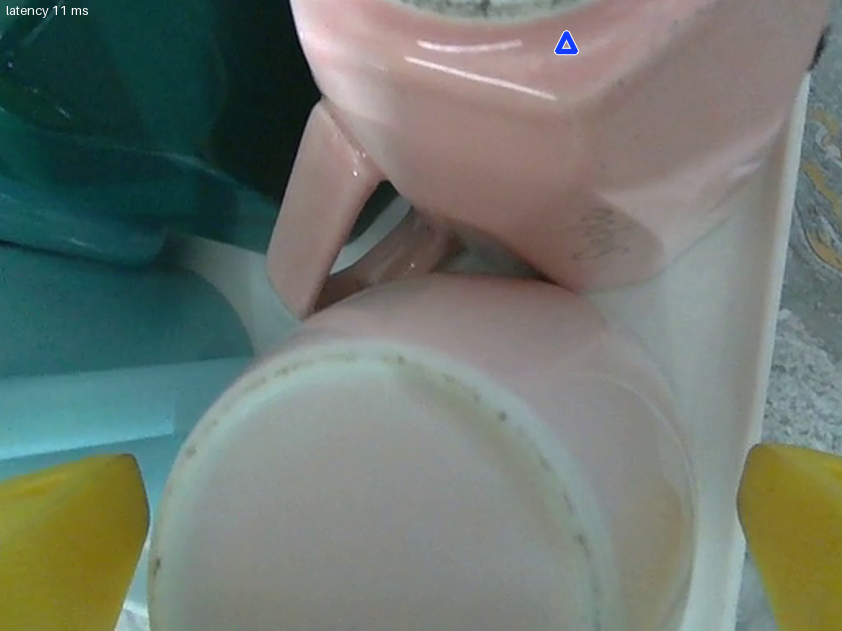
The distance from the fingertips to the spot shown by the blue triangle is 0.064 m.
